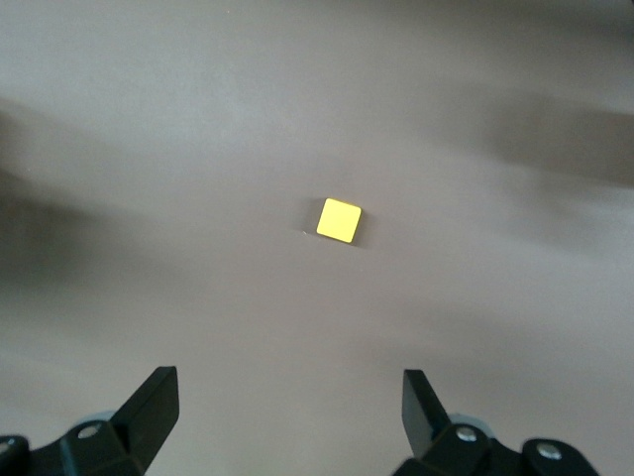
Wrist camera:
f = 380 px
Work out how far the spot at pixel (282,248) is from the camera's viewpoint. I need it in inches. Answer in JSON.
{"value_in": 22.9}

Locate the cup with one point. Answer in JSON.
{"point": null}

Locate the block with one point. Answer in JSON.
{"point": [339, 221]}

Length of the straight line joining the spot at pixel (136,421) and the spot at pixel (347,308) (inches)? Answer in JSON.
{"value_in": 18.9}

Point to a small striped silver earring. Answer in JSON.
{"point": null}

